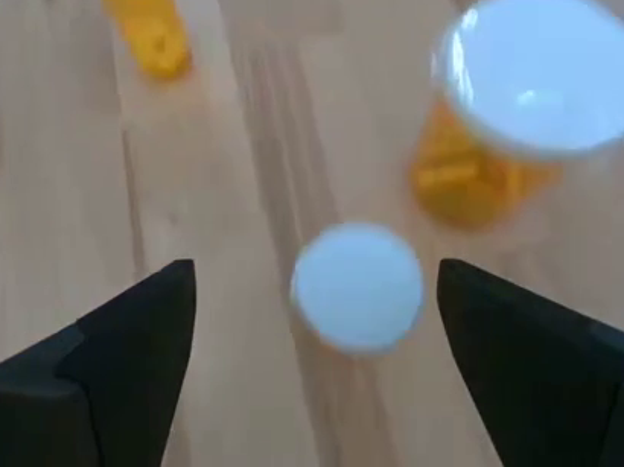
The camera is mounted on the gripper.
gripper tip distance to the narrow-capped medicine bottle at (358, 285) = 0.4in
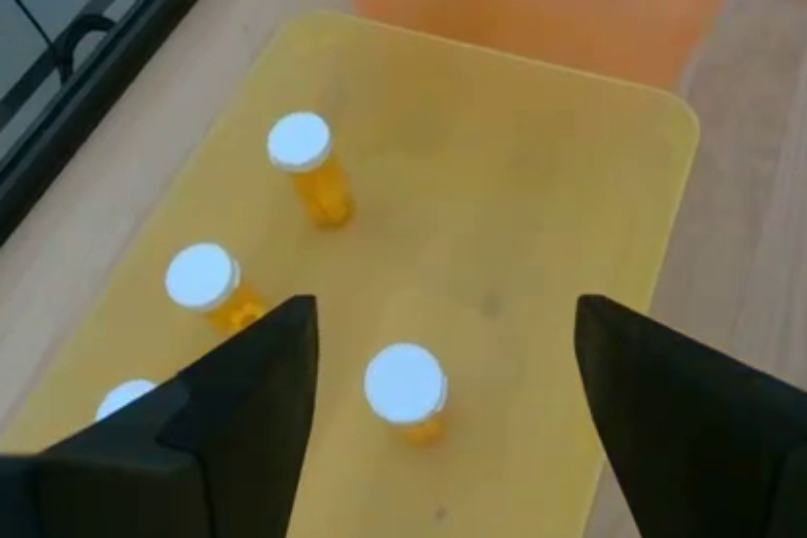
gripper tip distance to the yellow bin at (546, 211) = 7.9in
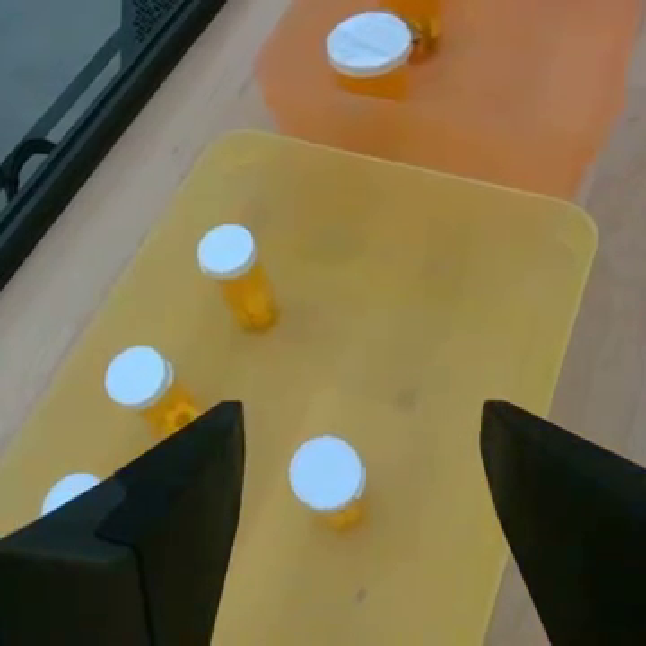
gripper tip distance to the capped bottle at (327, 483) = 4.0in
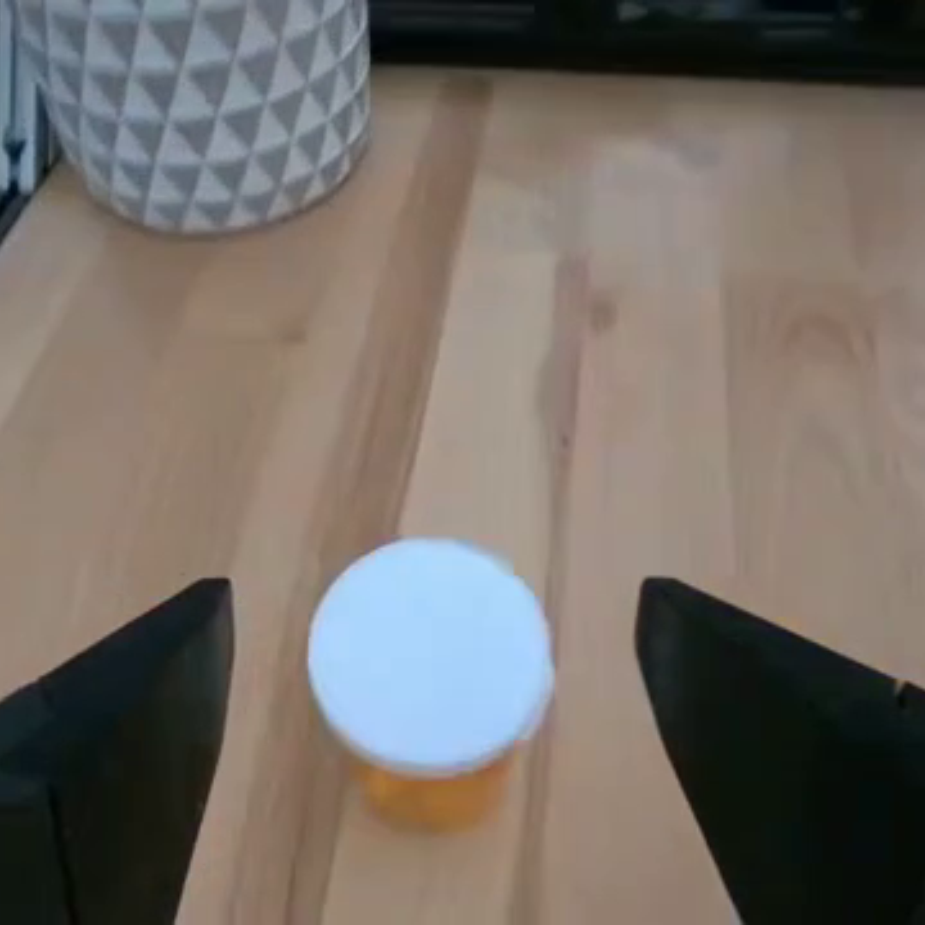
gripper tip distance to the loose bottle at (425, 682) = 1.7in
